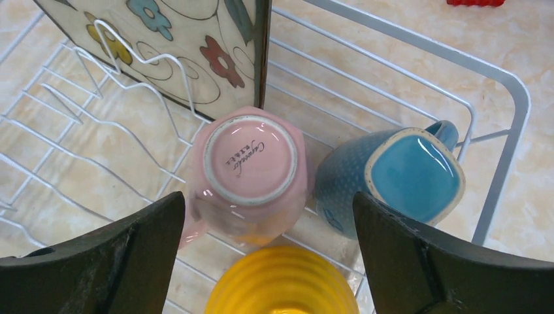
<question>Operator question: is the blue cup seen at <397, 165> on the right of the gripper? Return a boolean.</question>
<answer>True</answer>
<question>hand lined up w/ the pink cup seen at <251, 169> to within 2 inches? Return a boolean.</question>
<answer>True</answer>
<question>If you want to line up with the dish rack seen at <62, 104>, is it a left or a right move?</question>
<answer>Left</answer>
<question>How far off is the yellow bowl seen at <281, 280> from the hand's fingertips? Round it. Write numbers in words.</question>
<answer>Three inches</answer>
